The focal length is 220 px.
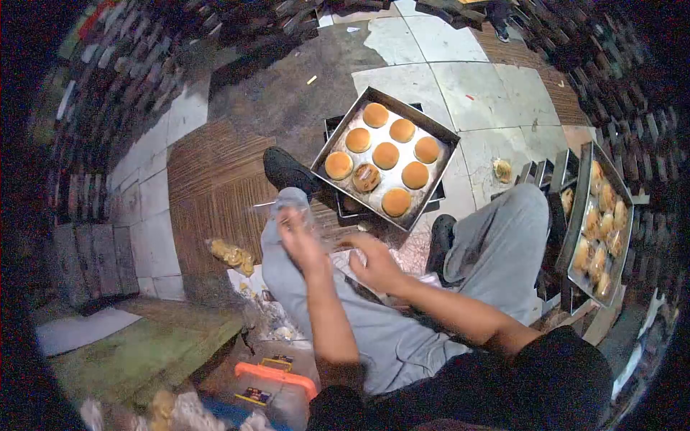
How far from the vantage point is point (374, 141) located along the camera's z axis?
0.809 metres

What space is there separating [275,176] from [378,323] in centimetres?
72.3

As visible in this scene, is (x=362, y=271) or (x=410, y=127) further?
(x=410, y=127)

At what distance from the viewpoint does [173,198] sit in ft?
3.108

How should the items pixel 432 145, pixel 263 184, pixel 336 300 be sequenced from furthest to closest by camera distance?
pixel 263 184 > pixel 432 145 > pixel 336 300

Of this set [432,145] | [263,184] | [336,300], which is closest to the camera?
[336,300]

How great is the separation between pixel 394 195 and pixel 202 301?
1094mm

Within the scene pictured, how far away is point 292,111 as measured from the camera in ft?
2.973

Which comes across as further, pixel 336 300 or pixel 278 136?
pixel 278 136

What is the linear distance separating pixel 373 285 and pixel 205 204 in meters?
0.970

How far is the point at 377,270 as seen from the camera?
39.6cm

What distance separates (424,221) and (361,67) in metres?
0.755

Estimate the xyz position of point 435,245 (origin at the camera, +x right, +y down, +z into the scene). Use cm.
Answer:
(31.7, 11.0, 81.8)

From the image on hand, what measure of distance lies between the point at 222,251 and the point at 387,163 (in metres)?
0.841

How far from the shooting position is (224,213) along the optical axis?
922 millimetres

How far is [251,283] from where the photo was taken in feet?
3.074

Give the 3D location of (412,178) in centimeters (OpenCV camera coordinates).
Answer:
(21.7, -14.4, 79.1)

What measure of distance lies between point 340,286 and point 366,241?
140mm

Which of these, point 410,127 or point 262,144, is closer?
point 410,127

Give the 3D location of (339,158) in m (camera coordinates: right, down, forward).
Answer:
(-0.055, -0.216, 0.794)

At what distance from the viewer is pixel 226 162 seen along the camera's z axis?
0.928 metres

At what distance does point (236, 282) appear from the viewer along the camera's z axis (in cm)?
92.2

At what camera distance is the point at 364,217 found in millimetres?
856
